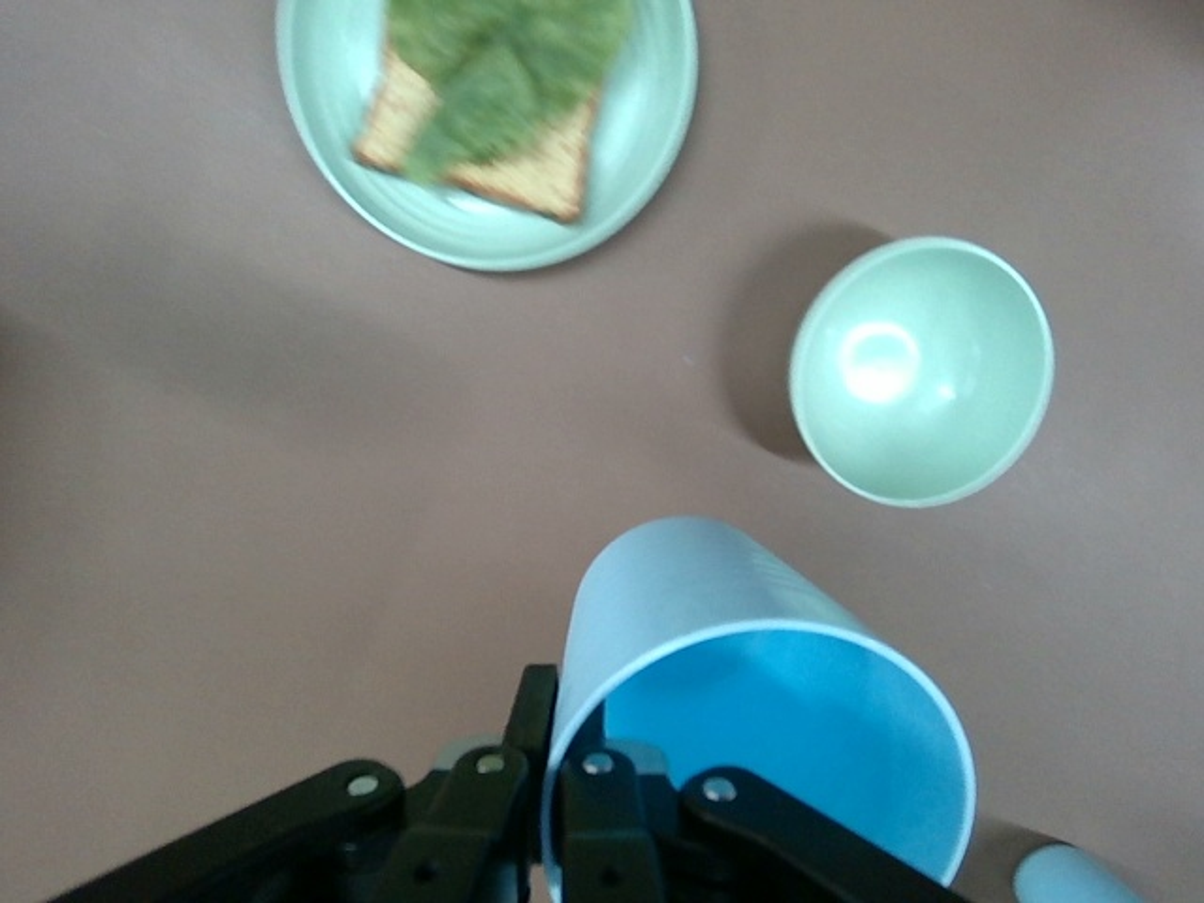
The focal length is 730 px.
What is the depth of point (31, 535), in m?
0.414
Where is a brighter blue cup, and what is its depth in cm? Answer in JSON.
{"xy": [721, 659], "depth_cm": 20.7}
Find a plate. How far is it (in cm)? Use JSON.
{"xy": [328, 38], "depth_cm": 35.4}
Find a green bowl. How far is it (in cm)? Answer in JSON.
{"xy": [922, 358], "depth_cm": 40.8}
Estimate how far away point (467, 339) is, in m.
0.404
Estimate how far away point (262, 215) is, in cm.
38.3
